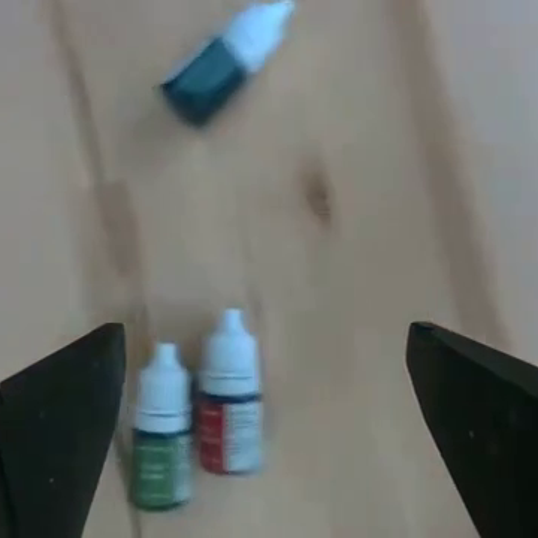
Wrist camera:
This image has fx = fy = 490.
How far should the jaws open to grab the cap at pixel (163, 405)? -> Around 0.6 inches across.
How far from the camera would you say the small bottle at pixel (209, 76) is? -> The camera is 5.8 inches from the small bottle at pixel (209, 76).
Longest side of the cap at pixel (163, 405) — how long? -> Best guess, 1.1 inches.
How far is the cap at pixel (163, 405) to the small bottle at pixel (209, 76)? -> About 4.0 inches apart.
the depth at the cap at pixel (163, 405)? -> Close to 5.9 inches.
